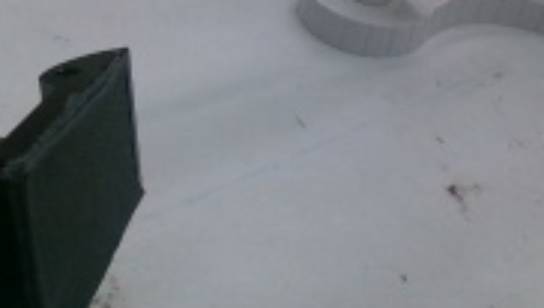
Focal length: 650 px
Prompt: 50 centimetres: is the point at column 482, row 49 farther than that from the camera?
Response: No.

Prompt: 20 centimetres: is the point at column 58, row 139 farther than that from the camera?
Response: No.

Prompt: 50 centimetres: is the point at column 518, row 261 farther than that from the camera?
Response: No.

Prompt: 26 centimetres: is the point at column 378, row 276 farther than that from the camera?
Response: No.

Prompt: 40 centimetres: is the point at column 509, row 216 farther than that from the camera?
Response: No.

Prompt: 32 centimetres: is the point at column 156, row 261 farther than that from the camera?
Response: No.

